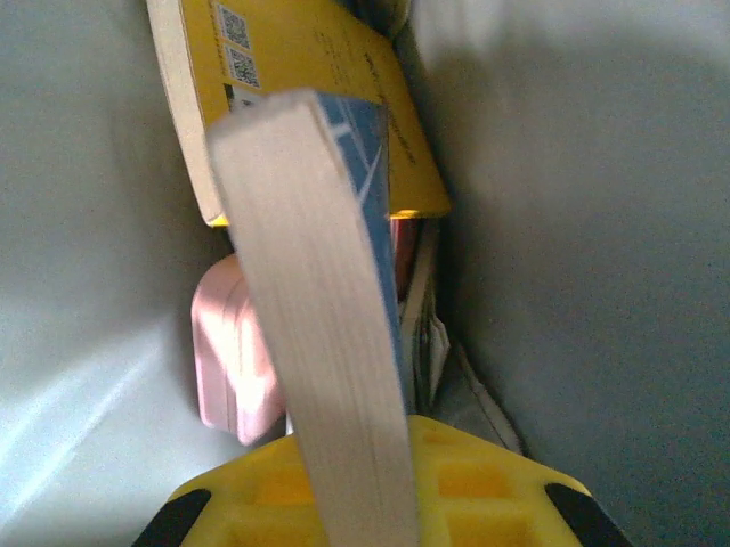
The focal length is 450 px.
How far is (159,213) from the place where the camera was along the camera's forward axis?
21.8 centimetres

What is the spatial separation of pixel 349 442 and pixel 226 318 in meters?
0.131

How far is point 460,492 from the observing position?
71 millimetres

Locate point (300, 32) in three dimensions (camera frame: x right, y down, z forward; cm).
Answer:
(-3.7, -13.1, 24.0)

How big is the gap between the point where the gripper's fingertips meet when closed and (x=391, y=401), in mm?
46

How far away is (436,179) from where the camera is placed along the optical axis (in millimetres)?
338

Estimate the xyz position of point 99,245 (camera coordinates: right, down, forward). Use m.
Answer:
(-0.118, -0.013, 0.193)

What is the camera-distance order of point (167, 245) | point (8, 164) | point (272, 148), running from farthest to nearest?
point (167, 245), point (8, 164), point (272, 148)

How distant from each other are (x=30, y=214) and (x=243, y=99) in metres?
0.095

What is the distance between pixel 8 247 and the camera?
166 millimetres

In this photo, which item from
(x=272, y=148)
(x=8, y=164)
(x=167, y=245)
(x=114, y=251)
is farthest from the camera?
(x=167, y=245)

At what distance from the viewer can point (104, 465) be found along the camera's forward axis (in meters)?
0.197

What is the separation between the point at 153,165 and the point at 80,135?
0.113 ft

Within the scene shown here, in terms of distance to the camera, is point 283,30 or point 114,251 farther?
point 283,30

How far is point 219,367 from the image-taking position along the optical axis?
18.8cm

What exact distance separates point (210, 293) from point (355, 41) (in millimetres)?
210

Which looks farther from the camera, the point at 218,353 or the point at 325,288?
the point at 218,353

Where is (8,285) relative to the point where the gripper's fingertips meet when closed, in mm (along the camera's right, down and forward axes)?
(-138, -30, 72)

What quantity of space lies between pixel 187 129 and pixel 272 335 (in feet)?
0.496

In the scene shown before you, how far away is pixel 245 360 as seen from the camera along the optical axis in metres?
0.178

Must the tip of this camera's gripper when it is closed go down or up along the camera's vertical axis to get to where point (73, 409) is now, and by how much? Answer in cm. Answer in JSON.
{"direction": "down", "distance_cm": 2.3}

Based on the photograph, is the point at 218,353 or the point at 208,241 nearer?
the point at 218,353

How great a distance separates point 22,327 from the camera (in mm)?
170

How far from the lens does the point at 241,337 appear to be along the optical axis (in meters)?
0.173

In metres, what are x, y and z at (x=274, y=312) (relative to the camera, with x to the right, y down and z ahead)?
(-0.011, 0.005, 0.052)

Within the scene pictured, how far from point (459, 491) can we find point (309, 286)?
45mm

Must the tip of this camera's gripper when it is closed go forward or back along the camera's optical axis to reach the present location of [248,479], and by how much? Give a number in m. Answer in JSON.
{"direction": "back", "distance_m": 0.027}
